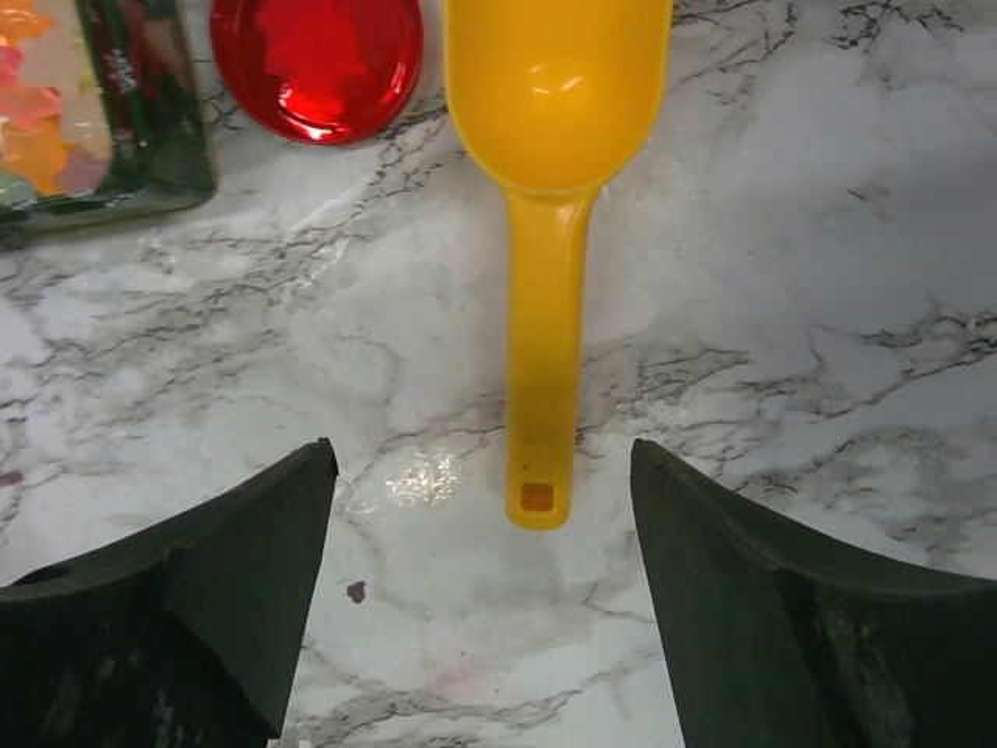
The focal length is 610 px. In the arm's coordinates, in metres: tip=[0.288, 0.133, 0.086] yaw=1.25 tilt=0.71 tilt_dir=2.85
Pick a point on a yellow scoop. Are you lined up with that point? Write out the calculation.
Yellow scoop: pixel (555, 81)
Going straight down, the gripper lands at: (494, 400)
Error right in the picture ≈ 0.019 m
Error up in the picture ≈ 0.094 m
Picture right, in the arm's axes = (cos(yaw), sin(yaw)) = (cos(1.25), sin(1.25)) = (0.315, 0.949)
Picture up, in the arm's axes = (-sin(yaw), cos(yaw)) = (-0.949, 0.315)
Move = error right × picture right + error up × picture up = 0.019 × (0.315, 0.949) + 0.094 × (-0.949, 0.315) = (-0.083, 0.048) m
Goal = tip + move = (0.288, 0.133) + (-0.083, 0.048) = (0.205, 0.181) m
Length of the move = √((-0.083)² + 0.048²) = 0.096 m
Lined up (within 0.02 m)? 0.096 ≥ 0.02, so no
